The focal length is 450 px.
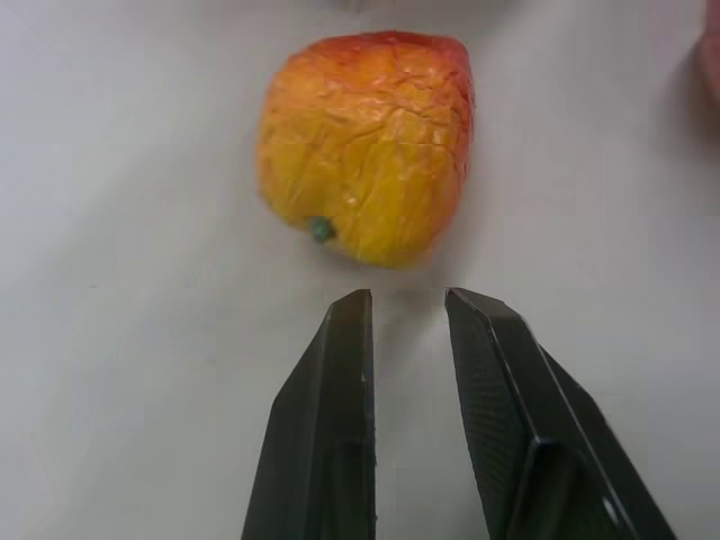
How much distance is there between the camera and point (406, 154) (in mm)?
91

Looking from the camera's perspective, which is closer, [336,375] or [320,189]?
[336,375]

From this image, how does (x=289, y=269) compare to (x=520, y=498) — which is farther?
(x=289, y=269)

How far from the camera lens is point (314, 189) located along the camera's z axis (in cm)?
9.8

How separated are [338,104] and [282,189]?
0.02m

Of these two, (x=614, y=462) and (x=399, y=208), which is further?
(x=399, y=208)

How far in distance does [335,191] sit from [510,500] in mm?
66

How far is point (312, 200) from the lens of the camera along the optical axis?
0.327ft

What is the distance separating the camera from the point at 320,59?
10.1 cm

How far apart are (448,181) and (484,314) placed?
0.108ft

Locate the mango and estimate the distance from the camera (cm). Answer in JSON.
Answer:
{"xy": [365, 146], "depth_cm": 9.3}

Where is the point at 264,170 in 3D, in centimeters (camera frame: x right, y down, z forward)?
(-2.2, -2.4, 10.4)

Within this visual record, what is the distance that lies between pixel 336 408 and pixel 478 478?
36 millimetres

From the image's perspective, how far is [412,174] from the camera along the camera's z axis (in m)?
0.09

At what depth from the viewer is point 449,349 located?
106 mm

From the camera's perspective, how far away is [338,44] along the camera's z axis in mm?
103

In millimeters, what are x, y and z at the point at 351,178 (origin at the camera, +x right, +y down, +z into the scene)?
(-2, -20, 95)

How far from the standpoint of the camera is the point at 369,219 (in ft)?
0.31
